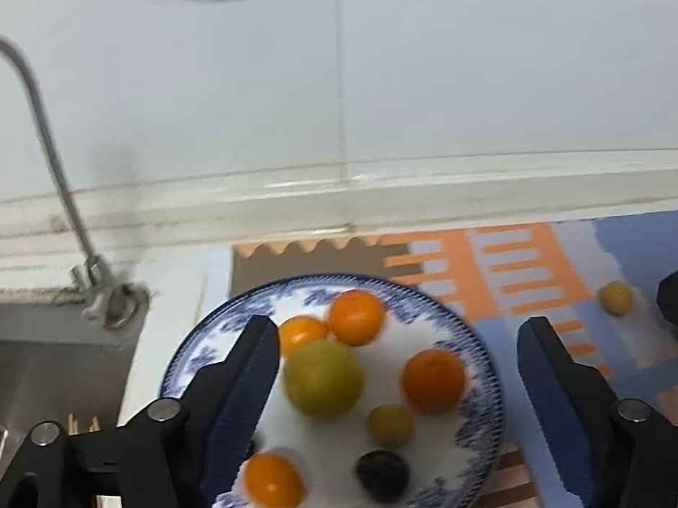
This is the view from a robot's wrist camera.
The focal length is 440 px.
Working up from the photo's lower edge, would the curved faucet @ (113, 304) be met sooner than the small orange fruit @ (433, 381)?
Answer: no
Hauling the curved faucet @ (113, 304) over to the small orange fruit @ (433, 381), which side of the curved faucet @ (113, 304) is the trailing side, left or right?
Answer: left
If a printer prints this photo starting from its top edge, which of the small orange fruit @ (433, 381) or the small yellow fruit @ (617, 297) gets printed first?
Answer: the small yellow fruit
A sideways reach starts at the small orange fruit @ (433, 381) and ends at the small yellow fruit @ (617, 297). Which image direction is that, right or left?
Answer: right
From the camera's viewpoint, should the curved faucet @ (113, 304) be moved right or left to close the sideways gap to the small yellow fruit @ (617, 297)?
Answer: right
